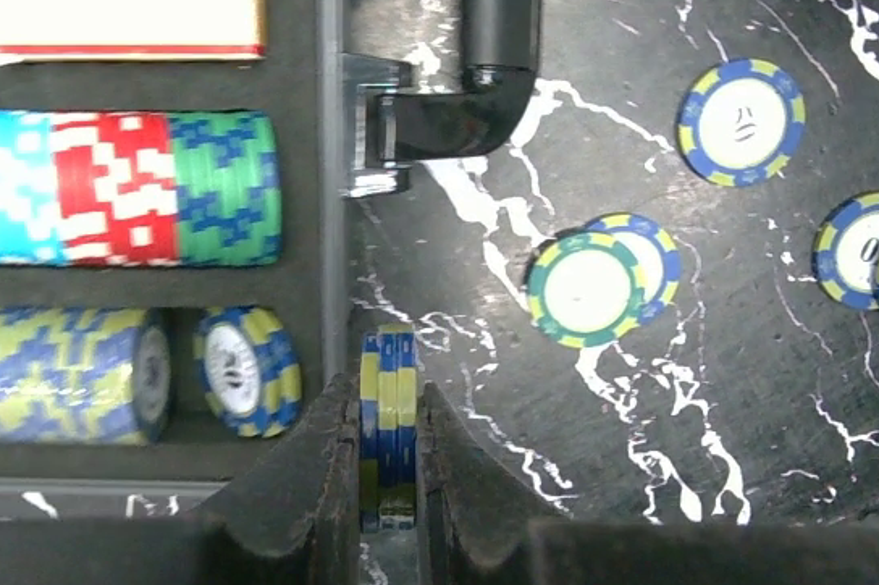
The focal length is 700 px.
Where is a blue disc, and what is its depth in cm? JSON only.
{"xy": [742, 115], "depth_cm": 22.2}
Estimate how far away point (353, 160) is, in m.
0.18
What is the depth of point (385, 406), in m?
0.12
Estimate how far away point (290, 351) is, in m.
0.19
